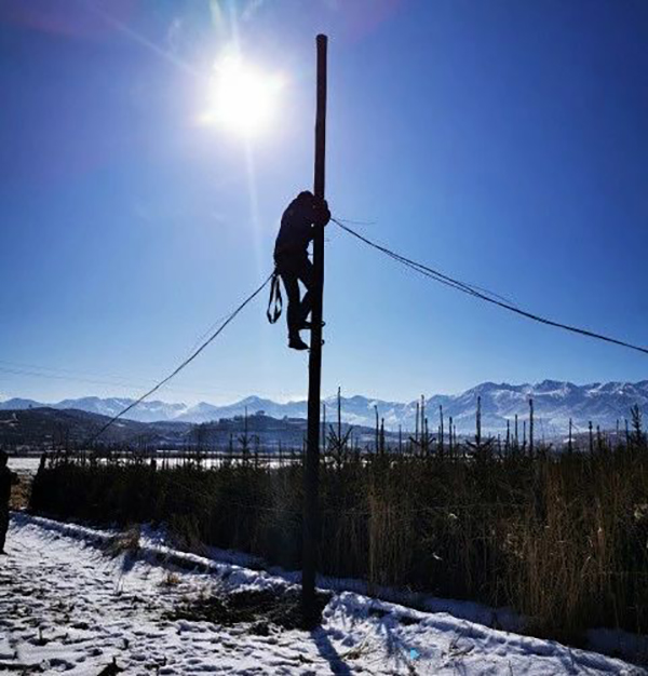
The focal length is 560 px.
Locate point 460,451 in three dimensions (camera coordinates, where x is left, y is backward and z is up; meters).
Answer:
(-2.67, -10.85, -2.23)

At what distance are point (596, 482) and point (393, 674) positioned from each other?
4.14 meters

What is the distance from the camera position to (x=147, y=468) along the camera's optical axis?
1509cm

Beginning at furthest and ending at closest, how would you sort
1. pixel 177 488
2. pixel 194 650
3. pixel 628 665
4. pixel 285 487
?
pixel 177 488 → pixel 285 487 → pixel 194 650 → pixel 628 665

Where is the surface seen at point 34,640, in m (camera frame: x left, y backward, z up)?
(2.30, -4.41, -2.40)

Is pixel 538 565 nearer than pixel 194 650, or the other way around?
pixel 194 650

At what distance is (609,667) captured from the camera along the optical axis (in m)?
3.58

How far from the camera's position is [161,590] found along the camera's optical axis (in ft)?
21.5

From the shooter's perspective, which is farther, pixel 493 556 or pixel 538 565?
pixel 493 556

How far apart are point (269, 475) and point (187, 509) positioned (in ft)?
8.04

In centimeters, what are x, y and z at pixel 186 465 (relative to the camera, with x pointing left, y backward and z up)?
(356, -1435, -331)

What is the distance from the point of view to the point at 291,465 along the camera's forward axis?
1096cm

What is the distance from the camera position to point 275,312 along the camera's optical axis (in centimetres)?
619

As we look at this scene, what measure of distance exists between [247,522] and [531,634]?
6258 millimetres

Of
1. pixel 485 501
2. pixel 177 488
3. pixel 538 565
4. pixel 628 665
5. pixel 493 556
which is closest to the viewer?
pixel 628 665

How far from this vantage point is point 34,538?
453 inches

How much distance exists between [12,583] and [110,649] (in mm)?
3286

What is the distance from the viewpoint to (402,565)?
21.8 feet

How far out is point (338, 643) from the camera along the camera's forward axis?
4.68m

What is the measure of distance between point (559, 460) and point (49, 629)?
8.69 metres

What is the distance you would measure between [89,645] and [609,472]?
6.49m

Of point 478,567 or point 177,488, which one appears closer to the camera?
point 478,567

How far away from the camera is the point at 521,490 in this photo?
23.3 feet
